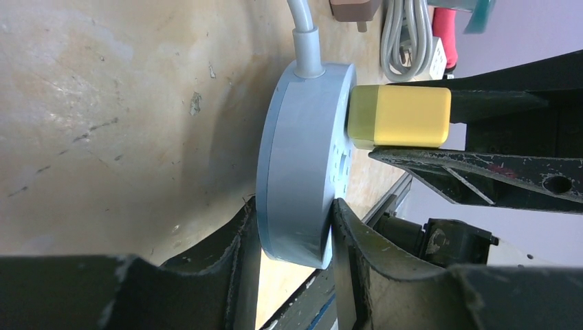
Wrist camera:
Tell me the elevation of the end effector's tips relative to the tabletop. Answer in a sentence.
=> The fingertips are 1.2 in off the tabletop.
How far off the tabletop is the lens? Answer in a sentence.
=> The camera is 3.7 in above the tabletop.
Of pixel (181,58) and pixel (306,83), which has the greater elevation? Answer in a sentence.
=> Of pixel (181,58) and pixel (306,83), pixel (306,83) is higher.
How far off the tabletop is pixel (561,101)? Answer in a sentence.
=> Relative to the tabletop, the height of pixel (561,101) is 5.0 in.
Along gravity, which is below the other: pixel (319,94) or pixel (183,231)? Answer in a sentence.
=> Of pixel (319,94) and pixel (183,231), pixel (183,231) is lower.
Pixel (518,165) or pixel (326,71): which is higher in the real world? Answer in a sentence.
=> The one that's higher is pixel (518,165).
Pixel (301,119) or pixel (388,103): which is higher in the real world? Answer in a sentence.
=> Of pixel (301,119) and pixel (388,103), pixel (388,103) is higher.
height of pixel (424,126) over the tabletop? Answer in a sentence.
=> Pixel (424,126) is 3.0 in above the tabletop.
